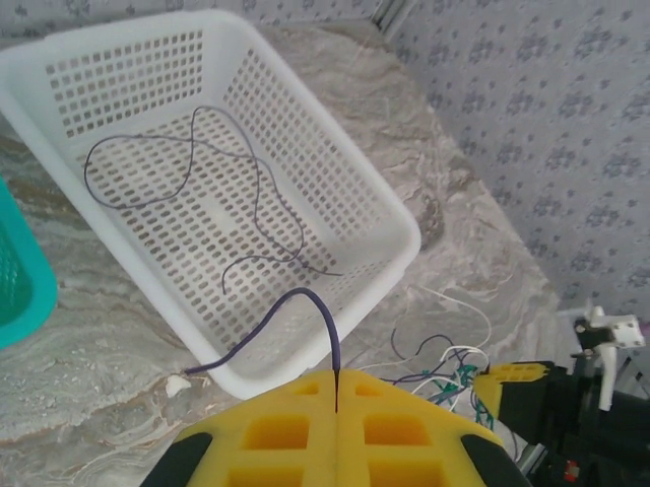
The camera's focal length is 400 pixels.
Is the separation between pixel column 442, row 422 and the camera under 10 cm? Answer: Yep
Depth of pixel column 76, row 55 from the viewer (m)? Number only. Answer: 0.345
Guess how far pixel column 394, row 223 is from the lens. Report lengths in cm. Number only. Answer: 43.7
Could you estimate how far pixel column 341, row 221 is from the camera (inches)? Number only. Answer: 18.8
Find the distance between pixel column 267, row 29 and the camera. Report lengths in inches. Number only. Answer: 24.2
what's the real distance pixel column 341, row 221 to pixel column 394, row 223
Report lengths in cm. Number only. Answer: 7.0
